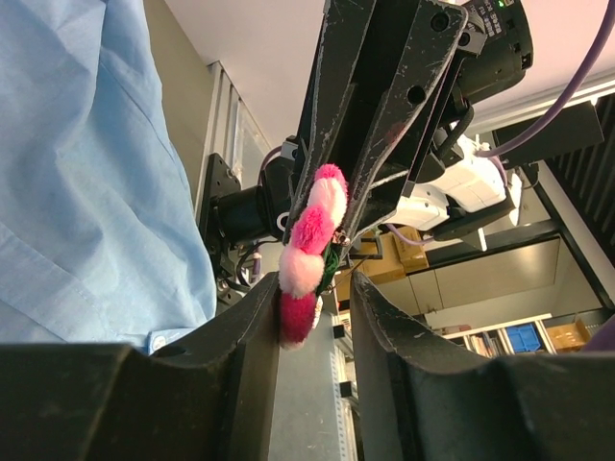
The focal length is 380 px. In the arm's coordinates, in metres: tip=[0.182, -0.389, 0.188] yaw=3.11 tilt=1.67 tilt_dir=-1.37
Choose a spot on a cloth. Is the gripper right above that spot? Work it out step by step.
Cloth: at (106, 259)
Spot straight below the gripper: (11, 373)
Offset right in the picture ≈ -0.007 m (measured in the arm's xy plane; from this camera angle, the point appears right of the landing spot)
Offset up in the picture ≈ 0.069 m
Picture right, in the arm's axes = (cos(yaw), sin(yaw)) = (cos(3.11), sin(3.11)) = (-1.000, 0.032)
Picture up, in the arm's axes = (-sin(yaw), cos(yaw)) = (-0.032, -1.000)
Move = offset right × picture right + offset up × picture up = -0.007 × (-1.000, 0.032) + 0.069 × (-0.032, -1.000) = (0.005, -0.069) m
Target = tip + move = (0.182, -0.389) + (0.005, -0.069) = (0.187, -0.458) m
Distance to move = √(0.005² + (-0.069)²) = 0.069 m
Lined up (within 0.02 m)? 0.069 ≥ 0.02, so no
